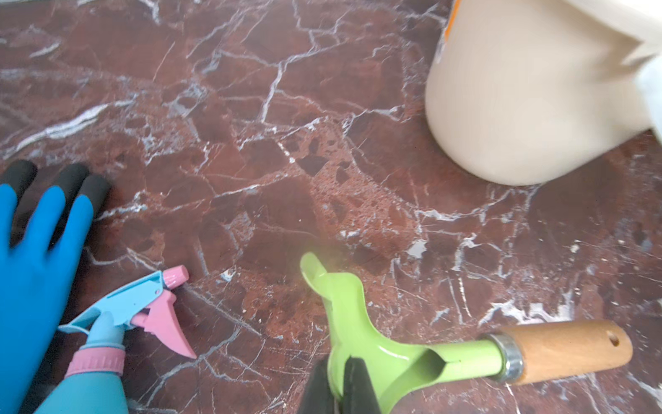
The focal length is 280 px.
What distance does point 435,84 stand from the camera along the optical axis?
26.6 centimetres

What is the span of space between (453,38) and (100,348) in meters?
0.34

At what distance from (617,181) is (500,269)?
17.7cm

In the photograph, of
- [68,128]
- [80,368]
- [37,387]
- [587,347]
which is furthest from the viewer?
[68,128]

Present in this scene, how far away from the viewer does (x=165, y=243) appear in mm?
255

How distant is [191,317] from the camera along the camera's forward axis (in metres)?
0.23

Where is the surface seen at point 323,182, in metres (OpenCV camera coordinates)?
(-0.007, -0.022, 0.283)

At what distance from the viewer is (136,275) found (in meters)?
0.24

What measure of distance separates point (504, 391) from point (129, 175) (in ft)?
1.24

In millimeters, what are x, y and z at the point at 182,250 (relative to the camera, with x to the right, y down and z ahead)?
(-132, 36, 254)

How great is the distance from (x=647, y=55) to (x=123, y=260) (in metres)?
0.36

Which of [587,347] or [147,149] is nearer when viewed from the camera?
[587,347]

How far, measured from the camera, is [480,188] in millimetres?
287

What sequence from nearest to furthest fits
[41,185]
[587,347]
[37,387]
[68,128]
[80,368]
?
[587,347] → [80,368] → [37,387] → [41,185] → [68,128]

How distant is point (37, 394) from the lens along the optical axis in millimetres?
211

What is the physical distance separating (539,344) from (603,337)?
0.133 ft

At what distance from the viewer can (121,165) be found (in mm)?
282

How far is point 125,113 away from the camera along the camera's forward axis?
0.30 m

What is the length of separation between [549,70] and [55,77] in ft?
1.50

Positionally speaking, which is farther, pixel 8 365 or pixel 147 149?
pixel 147 149

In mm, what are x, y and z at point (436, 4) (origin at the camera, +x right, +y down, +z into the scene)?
(145, -259, 388)

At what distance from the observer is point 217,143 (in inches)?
11.60
